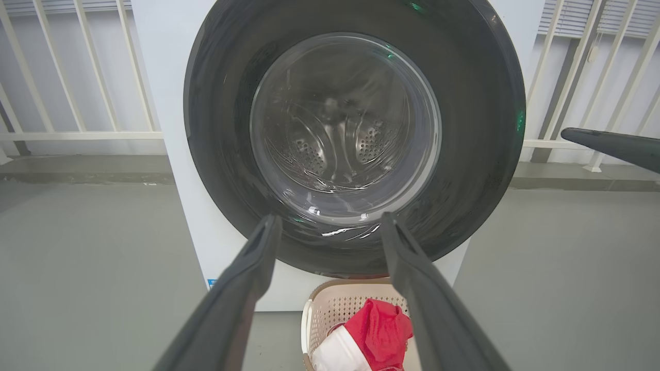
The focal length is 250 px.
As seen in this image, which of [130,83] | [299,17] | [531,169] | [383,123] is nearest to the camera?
[299,17]

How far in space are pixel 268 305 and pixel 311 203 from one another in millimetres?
293

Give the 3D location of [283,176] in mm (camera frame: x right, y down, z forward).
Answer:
(-86, -3, 460)

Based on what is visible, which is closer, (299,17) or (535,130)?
(299,17)

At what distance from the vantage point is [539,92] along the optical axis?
1252 mm

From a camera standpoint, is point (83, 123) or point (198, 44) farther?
point (83, 123)

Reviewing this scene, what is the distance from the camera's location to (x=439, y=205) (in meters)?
0.42

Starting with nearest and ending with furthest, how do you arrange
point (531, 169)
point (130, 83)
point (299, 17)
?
point (299, 17) → point (130, 83) → point (531, 169)

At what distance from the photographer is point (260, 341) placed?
0.54m

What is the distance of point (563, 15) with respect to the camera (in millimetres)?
1060

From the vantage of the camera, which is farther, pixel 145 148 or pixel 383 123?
pixel 145 148

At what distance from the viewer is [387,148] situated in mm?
444

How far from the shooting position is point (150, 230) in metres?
0.85

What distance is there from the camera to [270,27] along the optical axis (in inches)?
12.46

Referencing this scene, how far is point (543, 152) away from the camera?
4.584 feet

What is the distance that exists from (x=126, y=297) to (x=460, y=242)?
0.79 meters

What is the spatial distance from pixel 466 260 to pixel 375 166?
0.52 meters

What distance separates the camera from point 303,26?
321 millimetres

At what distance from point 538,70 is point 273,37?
140.5 centimetres

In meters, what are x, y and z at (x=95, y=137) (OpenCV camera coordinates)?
(-1.048, -0.185, 1.073)

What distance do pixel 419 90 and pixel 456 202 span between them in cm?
18.9

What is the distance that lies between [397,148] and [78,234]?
1076mm

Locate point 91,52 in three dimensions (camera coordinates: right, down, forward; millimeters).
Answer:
(-903, -479, 893)
